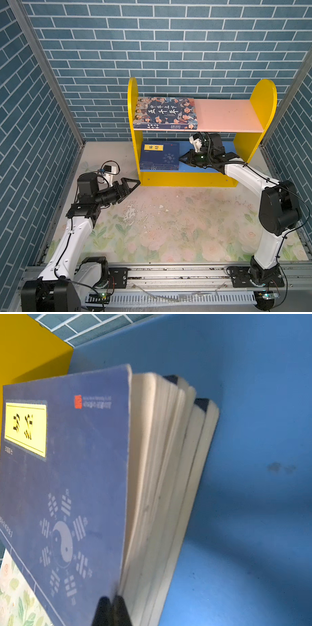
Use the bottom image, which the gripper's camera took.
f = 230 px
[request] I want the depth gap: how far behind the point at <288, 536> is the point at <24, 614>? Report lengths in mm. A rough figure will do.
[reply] 336
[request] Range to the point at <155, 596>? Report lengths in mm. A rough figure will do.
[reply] 117
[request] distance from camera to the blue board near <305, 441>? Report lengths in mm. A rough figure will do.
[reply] 111
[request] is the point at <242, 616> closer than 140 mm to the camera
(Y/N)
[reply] Y
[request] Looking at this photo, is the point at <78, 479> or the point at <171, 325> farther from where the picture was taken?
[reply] point at <171, 325>
